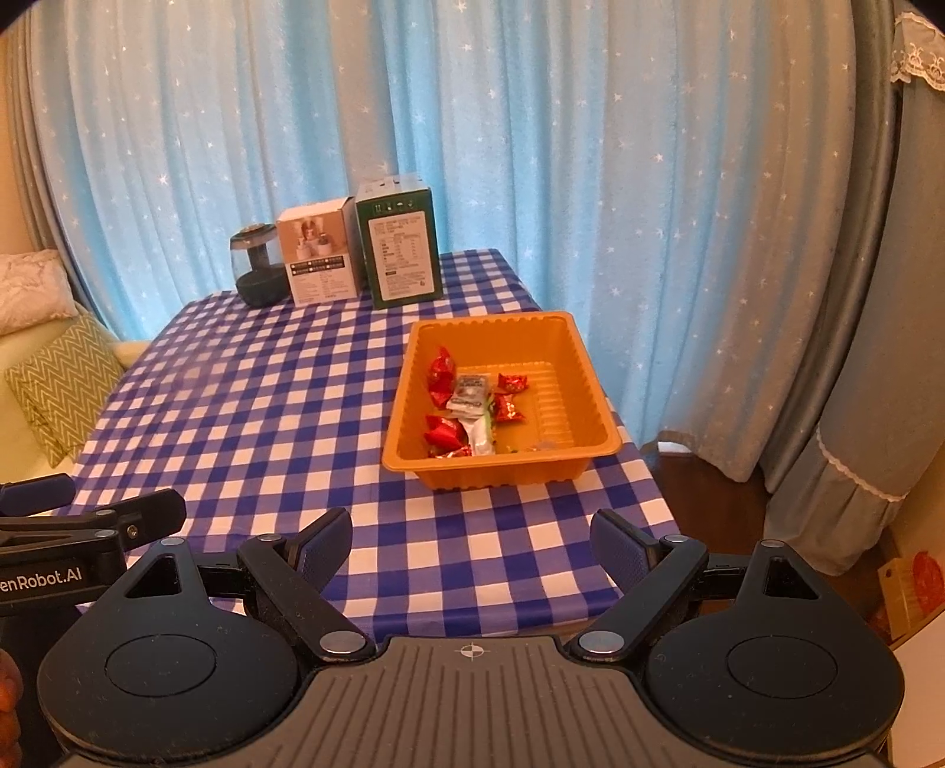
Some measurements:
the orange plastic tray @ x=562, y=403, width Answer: 21.5 centimeters
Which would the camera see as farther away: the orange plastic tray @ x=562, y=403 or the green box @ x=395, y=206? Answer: The green box
